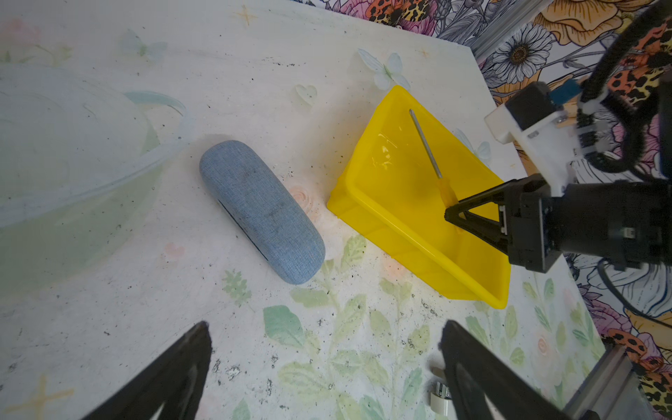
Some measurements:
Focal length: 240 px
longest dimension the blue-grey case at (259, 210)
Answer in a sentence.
My estimate is 0.160 meters.
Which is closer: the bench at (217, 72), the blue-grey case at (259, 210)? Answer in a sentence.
It's the blue-grey case.
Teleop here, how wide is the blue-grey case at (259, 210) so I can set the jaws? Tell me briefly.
About 0.060 meters across.
